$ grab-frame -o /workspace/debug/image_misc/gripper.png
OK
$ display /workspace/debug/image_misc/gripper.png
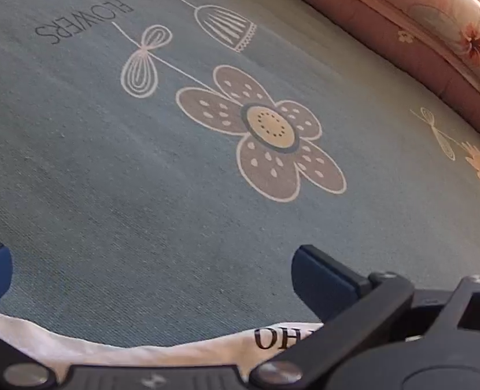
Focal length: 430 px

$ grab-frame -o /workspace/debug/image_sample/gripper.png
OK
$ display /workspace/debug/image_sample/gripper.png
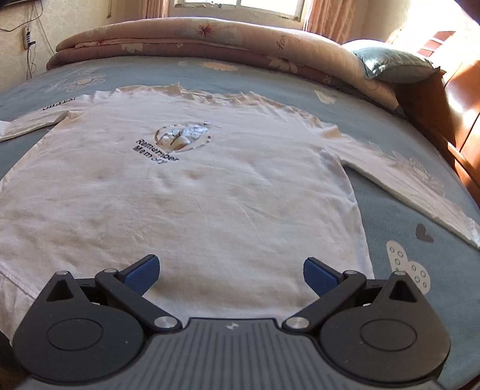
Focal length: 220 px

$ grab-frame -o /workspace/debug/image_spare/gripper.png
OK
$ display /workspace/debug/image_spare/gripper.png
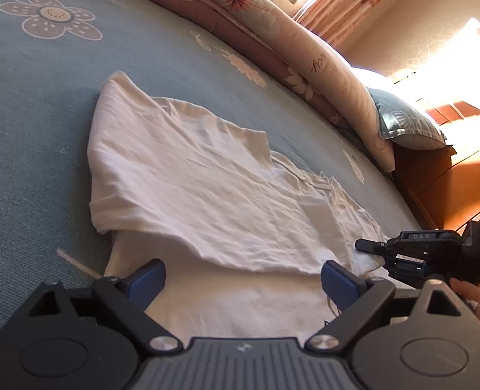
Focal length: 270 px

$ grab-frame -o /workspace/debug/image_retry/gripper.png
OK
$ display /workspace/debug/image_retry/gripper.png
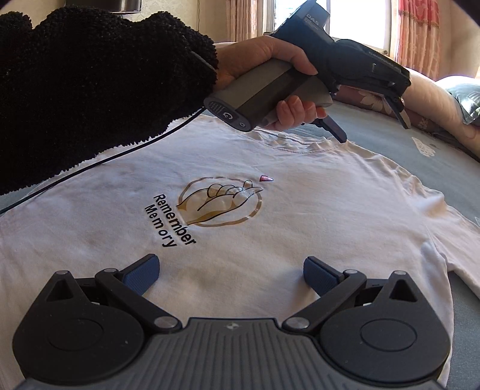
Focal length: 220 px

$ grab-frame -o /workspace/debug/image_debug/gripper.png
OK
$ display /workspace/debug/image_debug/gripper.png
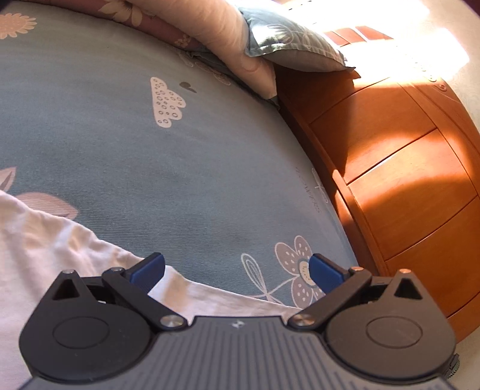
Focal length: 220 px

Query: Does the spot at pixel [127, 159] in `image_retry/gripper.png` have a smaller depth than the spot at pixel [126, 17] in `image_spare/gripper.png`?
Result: Yes.
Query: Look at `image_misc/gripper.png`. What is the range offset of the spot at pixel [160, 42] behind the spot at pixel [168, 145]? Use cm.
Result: 9.8
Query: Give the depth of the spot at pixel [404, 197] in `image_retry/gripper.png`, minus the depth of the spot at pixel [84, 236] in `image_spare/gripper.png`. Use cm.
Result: 8.2
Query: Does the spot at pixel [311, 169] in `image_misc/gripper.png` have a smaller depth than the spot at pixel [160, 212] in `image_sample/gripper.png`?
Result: No.
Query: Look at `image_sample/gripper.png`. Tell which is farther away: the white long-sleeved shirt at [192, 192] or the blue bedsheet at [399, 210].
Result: blue bedsheet
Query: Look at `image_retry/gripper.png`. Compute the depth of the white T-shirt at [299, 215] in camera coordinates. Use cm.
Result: 19.3
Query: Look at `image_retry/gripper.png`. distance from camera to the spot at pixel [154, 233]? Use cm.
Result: 17.6
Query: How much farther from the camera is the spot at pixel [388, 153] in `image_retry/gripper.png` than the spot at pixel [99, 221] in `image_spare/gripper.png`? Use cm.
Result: 18.9
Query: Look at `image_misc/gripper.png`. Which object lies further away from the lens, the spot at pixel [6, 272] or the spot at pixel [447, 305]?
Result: spot at pixel [6, 272]
